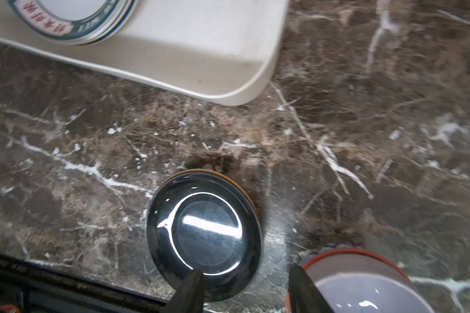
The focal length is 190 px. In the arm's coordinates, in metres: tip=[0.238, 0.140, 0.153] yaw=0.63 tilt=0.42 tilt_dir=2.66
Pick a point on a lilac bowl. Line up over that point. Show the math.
Lilac bowl: pixel (367, 297)
Where the gripper would land: (268, 200)
Error right in the image ≈ 0.082 m
Error up in the image ≈ -0.046 m
Image right, in the arm's axes = (cos(yaw), sin(yaw)) = (cos(0.63), sin(0.63)) = (0.808, 0.589)
Image up, in the arm's axes = (-sin(yaw), cos(yaw)) = (-0.589, 0.808)
Move = error right * image right + error up * image up = 0.082 * (0.808, 0.589) + (-0.046) * (-0.589, 0.808) = (0.093, 0.011) m
New position = tip + move = (0.238, 0.140) + (0.093, 0.011) = (0.331, 0.151) m
Length of the move = sqrt(0.093^2 + 0.011^2) = 0.094 m
Lined up already (within 0.02 m)? 0.094 >= 0.02, so no
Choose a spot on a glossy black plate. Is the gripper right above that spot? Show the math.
Glossy black plate: pixel (208, 233)
Where the gripper would land: (268, 200)
Error right in the image ≈ -0.073 m
Error up in the image ≈ -0.039 m
Image right, in the arm's axes = (cos(yaw), sin(yaw)) = (cos(0.63), sin(0.63)) = (0.808, 0.589)
Image up, in the arm's axes = (-sin(yaw), cos(yaw)) = (-0.589, 0.808)
Move = error right * image right + error up * image up = -0.073 * (0.808, 0.589) + (-0.039) * (-0.589, 0.808) = (-0.036, -0.075) m
New position = tip + move = (0.238, 0.140) + (-0.036, -0.075) = (0.202, 0.065) m
Length of the move = sqrt((-0.036)^2 + (-0.075)^2) = 0.083 m
Lined up (within 0.02 m)? 0.083 >= 0.02, so no
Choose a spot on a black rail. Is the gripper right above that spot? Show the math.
Black rail: pixel (63, 297)
Where the gripper would land: (268, 200)
Error right in the image ≈ -0.331 m
Error up in the image ≈ -0.164 m
Image right, in the arm's axes = (cos(yaw), sin(yaw)) = (cos(0.63), sin(0.63)) = (0.808, 0.589)
Image up, in the arm's axes = (-sin(yaw), cos(yaw)) = (-0.589, 0.808)
Move = error right * image right + error up * image up = -0.331 * (0.808, 0.589) + (-0.164) * (-0.589, 0.808) = (-0.171, -0.327) m
New position = tip + move = (0.238, 0.140) + (-0.171, -0.327) = (0.067, -0.187) m
Length of the move = sqrt((-0.171)^2 + (-0.327)^2) = 0.369 m
Lined up (within 0.02 m)? 0.369 >= 0.02, so no
